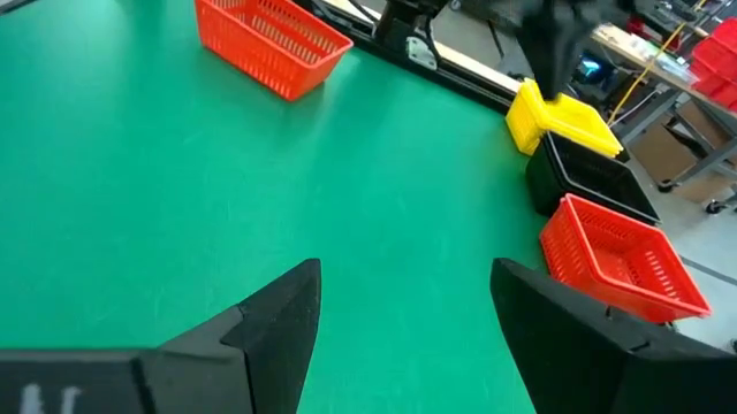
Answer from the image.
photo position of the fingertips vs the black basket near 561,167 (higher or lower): lower
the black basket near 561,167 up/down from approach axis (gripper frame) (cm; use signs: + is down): 5.2
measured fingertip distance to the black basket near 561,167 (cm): 39.9
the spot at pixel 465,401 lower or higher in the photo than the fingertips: lower
